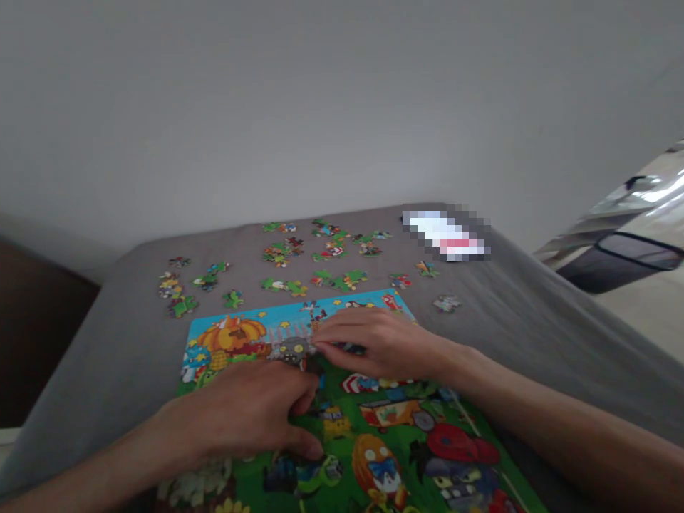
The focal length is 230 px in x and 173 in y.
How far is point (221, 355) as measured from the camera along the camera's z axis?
0.838 ft

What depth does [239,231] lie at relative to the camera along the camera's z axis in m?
0.437

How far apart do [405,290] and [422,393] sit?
6.32 inches

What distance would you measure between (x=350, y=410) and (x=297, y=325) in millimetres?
125

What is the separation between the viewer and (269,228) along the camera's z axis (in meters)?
0.450

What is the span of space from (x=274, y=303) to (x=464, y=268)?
0.301 m

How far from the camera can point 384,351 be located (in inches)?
7.87

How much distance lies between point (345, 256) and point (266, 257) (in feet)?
0.451

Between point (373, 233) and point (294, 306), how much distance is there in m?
0.240

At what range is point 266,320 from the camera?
29.9cm

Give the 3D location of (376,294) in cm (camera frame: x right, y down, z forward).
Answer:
(4.8, 7.4, 34.5)

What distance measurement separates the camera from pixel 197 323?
284 millimetres

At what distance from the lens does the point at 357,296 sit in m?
0.341

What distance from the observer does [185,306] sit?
0.996 feet

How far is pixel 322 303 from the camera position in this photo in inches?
12.85

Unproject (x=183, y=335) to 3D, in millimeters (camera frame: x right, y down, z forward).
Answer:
(-208, 139, 271)

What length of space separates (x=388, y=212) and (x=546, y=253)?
120.0 centimetres

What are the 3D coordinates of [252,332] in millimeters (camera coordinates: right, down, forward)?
(-117, 132, 282)
